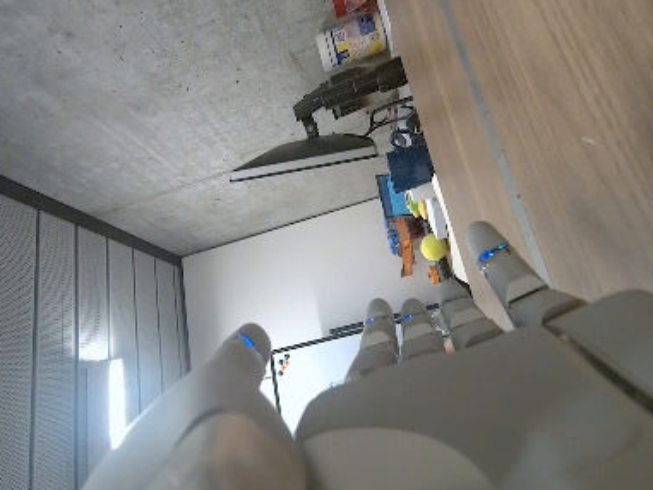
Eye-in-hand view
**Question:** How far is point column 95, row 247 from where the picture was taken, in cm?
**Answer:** 194.4 cm

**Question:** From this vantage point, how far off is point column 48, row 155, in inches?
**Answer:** 59.3 in

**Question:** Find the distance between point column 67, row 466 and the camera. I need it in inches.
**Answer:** 59.4 in

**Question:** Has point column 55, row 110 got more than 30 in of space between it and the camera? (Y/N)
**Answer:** Y

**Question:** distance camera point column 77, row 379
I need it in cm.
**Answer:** 165.4 cm

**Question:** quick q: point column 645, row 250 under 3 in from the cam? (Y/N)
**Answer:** N

